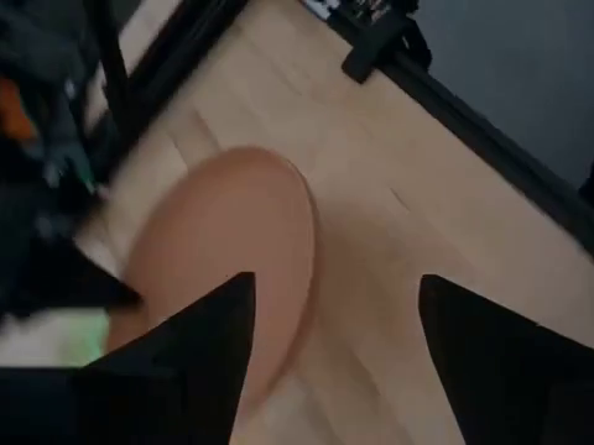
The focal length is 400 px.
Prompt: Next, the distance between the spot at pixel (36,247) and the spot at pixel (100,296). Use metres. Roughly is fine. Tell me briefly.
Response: Roughly 0.05 m.

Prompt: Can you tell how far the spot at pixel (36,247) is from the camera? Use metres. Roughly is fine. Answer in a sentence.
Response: The depth is 0.25 m.

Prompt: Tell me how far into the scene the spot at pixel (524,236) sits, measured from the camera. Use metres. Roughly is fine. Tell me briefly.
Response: 0.23 m or so.

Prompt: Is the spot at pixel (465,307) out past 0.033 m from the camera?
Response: Yes.

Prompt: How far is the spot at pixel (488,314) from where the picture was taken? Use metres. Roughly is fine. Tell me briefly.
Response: Maybe 0.08 m.

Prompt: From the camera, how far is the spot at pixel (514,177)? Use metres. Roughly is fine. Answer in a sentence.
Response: It's 0.24 m away.

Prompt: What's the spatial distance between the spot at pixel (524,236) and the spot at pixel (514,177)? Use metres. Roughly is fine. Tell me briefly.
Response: Straight line: 0.04 m.

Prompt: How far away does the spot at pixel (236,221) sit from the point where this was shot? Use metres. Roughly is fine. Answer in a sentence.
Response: It's roughly 0.27 m from the lens.

